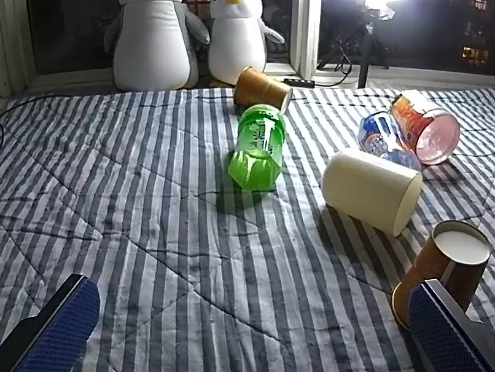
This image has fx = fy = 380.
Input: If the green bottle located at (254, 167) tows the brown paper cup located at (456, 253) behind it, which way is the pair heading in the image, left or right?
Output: left
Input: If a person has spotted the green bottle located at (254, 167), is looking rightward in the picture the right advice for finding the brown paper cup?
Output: yes
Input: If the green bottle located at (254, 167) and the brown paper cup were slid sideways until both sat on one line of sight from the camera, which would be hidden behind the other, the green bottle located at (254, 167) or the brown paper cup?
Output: the green bottle
